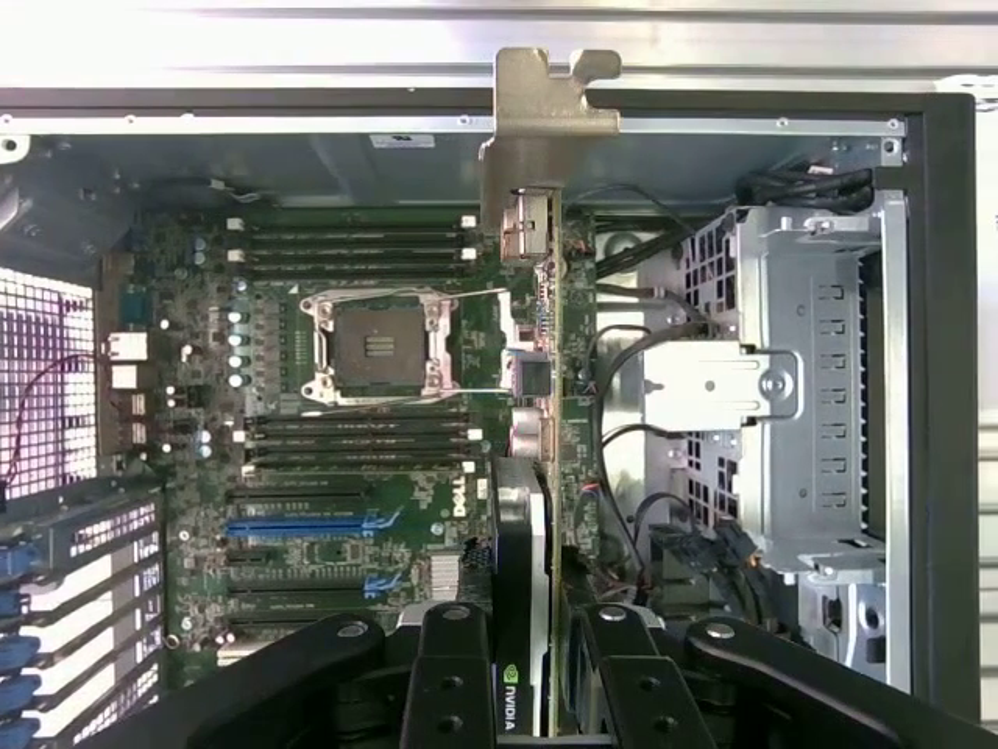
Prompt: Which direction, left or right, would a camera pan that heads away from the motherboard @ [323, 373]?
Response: right

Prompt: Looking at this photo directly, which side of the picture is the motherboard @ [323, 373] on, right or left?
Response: left

